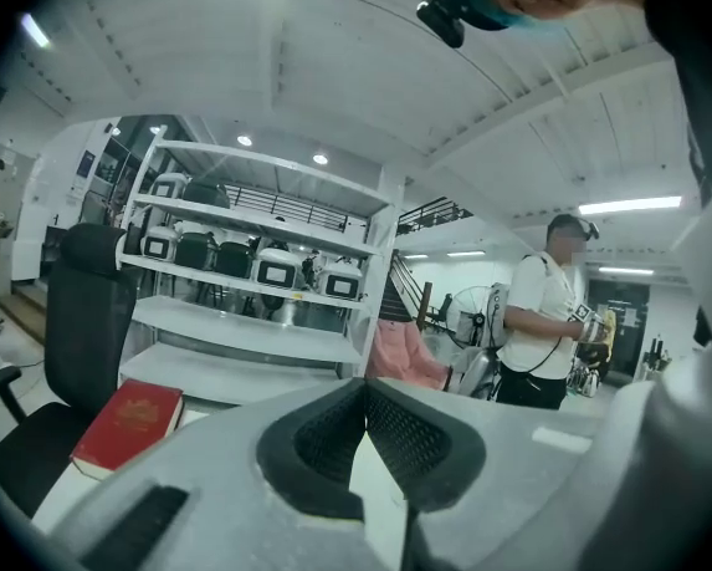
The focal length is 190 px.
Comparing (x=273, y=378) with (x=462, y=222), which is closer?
(x=273, y=378)

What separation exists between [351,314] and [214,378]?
4.647 ft

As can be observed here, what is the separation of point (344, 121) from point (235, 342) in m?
2.42

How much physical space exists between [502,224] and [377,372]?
3.16 m

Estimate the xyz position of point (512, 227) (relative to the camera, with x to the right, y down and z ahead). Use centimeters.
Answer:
(282.8, -107.6, 270.1)

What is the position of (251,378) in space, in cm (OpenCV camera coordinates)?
(-93.1, 82.3, 144.9)

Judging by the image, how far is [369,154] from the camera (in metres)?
1.90

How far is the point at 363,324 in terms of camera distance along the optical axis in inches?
65.50

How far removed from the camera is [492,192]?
226.2cm

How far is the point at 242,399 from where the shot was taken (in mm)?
1172

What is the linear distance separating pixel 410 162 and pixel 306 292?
2.01m

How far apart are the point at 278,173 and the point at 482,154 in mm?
2210

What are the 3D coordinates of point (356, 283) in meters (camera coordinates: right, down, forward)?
(0.000, -0.019, 1.387)

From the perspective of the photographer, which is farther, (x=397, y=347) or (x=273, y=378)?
(x=397, y=347)

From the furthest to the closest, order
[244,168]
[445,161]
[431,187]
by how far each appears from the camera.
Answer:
1. [431,187]
2. [445,161]
3. [244,168]

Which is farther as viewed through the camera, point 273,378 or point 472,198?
point 472,198

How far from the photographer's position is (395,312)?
4.96m

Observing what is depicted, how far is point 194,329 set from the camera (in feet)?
3.54

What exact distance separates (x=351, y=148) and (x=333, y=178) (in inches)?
39.98

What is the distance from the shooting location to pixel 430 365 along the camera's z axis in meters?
1.63

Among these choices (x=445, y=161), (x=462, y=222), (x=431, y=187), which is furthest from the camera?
(x=462, y=222)

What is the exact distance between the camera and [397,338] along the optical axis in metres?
1.91

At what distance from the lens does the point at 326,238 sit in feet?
4.05
